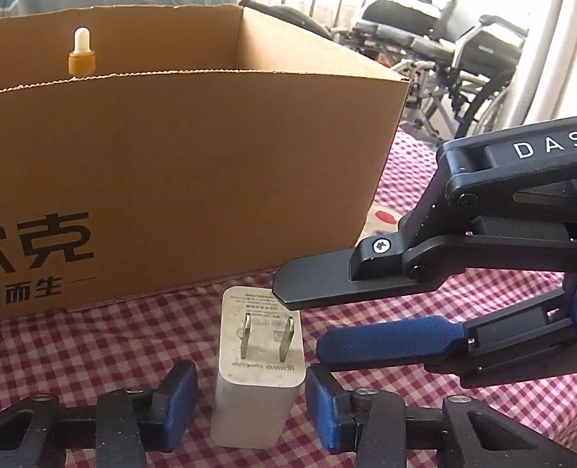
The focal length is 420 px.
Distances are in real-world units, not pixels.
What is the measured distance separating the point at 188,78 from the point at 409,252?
0.315ft

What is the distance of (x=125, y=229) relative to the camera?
0.554ft

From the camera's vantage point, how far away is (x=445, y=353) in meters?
0.148

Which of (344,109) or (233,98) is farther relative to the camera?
(344,109)

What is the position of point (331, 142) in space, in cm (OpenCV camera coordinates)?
(2.0, -4.3, 19.5)

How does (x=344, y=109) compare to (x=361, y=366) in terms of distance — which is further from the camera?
(x=344, y=109)

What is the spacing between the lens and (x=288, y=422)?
0.516ft

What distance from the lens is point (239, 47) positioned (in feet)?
1.120

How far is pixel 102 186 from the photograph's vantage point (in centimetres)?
15.2

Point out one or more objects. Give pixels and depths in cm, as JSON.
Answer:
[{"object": "wheelchair", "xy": [447, 48], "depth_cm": 111.3}, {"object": "white wall charger", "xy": [255, 380], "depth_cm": 11.6}, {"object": "open cardboard box", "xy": [138, 183], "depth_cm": 15.9}, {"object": "dropper bottle", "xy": [81, 53], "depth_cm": 25.6}]

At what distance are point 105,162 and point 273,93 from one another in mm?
70

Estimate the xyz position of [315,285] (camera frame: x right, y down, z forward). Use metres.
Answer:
(0.008, 0.015, 0.128)

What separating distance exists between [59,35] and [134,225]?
0.214 m

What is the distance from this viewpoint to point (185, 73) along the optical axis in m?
0.141

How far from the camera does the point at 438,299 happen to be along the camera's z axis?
0.783ft

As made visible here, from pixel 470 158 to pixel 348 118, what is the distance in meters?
0.097

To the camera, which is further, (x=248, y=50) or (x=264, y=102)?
(x=248, y=50)

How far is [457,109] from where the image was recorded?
1203 millimetres
